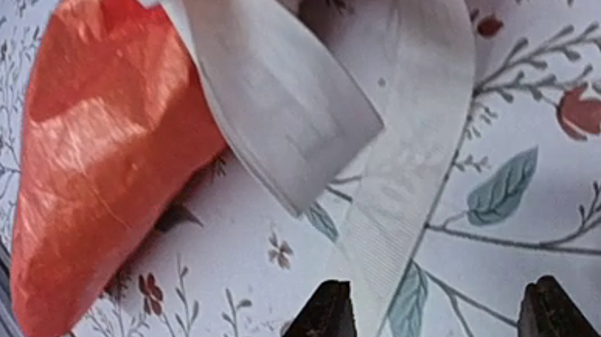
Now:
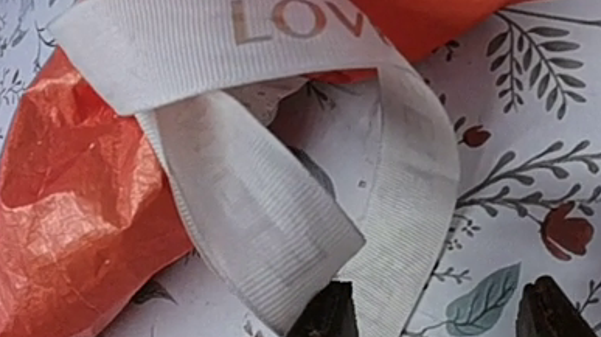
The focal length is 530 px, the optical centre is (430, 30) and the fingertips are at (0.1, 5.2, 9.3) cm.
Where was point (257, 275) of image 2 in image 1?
[278, 149]
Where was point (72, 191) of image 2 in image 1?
[100, 97]
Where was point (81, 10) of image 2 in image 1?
out of view
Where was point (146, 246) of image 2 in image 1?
[173, 147]
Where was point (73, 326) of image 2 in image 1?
[102, 245]
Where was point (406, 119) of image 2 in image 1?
[421, 11]
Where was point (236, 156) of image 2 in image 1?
[259, 39]
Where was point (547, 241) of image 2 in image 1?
[563, 123]
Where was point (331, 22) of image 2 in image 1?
out of view
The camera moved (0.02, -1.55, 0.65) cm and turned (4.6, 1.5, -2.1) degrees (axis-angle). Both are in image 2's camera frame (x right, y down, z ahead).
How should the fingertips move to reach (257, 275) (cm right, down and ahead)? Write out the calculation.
Match in image 1: (278, 149)
Lens distortion: too large to triangulate
Estimated depth ≈ 7.9 cm
Right of the camera ≈ -2.9 cm
Down from the camera ≈ 4.1 cm
Offset = (right, down, depth) − fingertips = (-2.9, 4.1, 7.9) − (0.1, 5.2, 9.3) = (-3.0, -1.1, -1.4) cm
Between the fingers? maybe
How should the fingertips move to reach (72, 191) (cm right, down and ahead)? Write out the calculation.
Match in image 1: (100, 97)
Lens distortion: too large to triangulate
Estimated depth ≈ 10.2 cm
Right of the camera ≈ -8.5 cm
Down from the camera ≈ 3.8 cm
Offset = (right, down, depth) − fingertips = (-8.5, 3.8, 10.2) − (0.1, 5.2, 9.3) = (-8.6, -1.4, 0.9) cm
Between the fingers? no
